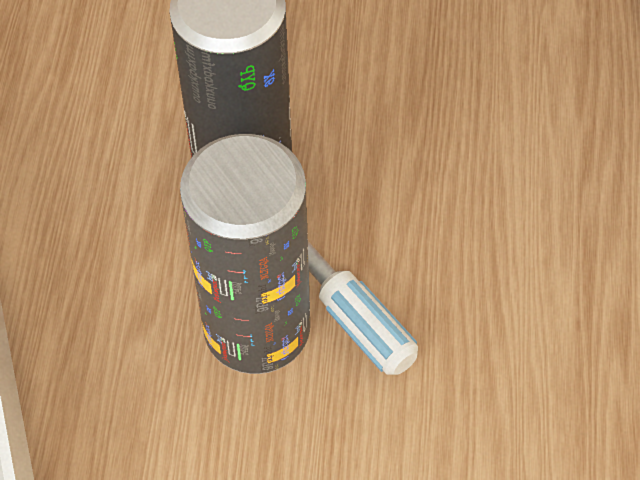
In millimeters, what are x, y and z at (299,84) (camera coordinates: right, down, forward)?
(-11, -86, 807)

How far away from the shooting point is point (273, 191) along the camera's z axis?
2.001 ft

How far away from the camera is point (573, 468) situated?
2.255 feet

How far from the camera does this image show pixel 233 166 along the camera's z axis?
61.7cm

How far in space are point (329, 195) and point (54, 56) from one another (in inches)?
7.10

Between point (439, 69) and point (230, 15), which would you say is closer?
point (230, 15)

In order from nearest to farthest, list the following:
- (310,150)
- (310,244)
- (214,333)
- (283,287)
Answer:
(283,287) → (214,333) → (310,244) → (310,150)

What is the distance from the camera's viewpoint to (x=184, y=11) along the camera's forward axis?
66.1 centimetres

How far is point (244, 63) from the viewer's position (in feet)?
2.174

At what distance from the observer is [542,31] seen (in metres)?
0.825

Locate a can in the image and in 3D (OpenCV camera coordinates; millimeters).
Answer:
[249,250], at (-29, 4, 611)

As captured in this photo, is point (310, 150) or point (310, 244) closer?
point (310, 244)

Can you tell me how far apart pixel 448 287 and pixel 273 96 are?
134 millimetres

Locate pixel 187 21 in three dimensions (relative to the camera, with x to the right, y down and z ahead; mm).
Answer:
(-60, -98, 658)

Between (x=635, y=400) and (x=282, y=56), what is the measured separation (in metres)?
0.237

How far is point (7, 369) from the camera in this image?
0.687 meters

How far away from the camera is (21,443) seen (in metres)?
0.669

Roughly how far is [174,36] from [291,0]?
0.181 metres
